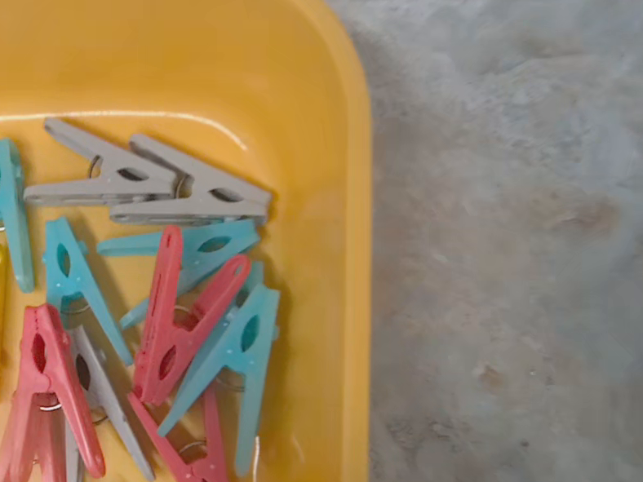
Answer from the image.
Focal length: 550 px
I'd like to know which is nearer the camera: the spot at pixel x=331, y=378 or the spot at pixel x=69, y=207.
the spot at pixel x=331, y=378
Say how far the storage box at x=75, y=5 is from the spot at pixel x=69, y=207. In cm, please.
6.6 centimeters
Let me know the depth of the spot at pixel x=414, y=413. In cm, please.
20.7 centimeters
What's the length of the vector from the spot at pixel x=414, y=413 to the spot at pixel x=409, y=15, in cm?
13.7 centimeters
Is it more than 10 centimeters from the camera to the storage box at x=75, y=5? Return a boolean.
true
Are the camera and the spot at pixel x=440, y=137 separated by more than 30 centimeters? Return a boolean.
false
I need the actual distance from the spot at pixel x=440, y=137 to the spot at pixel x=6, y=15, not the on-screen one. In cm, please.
15.7 centimeters
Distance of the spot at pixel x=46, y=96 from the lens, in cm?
19.3 centimeters
